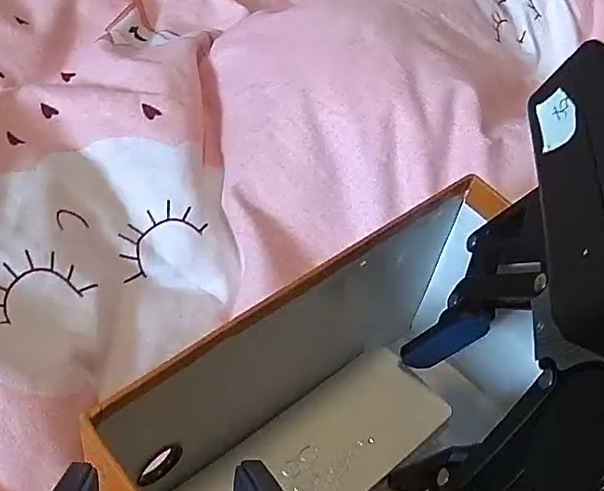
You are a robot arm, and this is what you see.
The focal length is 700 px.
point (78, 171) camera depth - 40.7 centimeters.
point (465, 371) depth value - 37.9 centimeters.
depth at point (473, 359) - 37.0 centimeters.
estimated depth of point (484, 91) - 47.6 centimeters.
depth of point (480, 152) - 41.9 centimeters.
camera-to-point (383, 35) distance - 47.5 centimeters.
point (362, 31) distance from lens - 47.5 centimeters.
